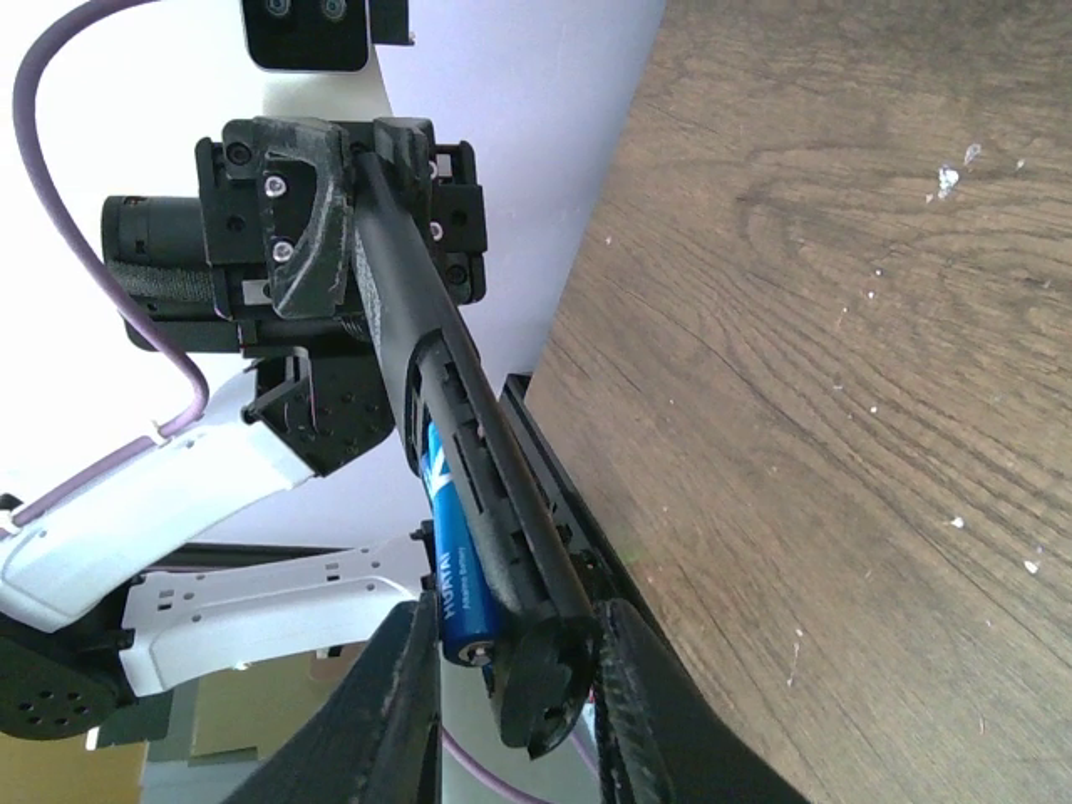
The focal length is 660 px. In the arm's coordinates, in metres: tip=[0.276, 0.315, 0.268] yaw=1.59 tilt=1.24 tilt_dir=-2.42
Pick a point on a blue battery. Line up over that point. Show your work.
Blue battery: at (466, 607)
Spot straight below the gripper: (543, 637)
Offset right in the image: about 0.000 m
Offset up in the image: about 0.004 m
Image right, in the arm's axes = (cos(yaw), sin(yaw)) = (cos(1.59), sin(1.59)) = (-0.019, 1.000)
Image up, in the arm's axes = (-sin(yaw), cos(yaw)) = (-1.000, -0.019)
Move = offset right * image right + offset up * image up = 0.000 * (-0.019, 1.000) + 0.004 * (-1.000, -0.019) = (-0.004, 0.000) m
Goal = tip + move = (0.276, 0.315) + (-0.004, 0.000) = (0.272, 0.315) m
Length of the move = sqrt((-0.004)^2 + 0.000^2) = 0.004 m
Lined up before the move (within 0.02 m)? 0.004 < 0.02, so yes
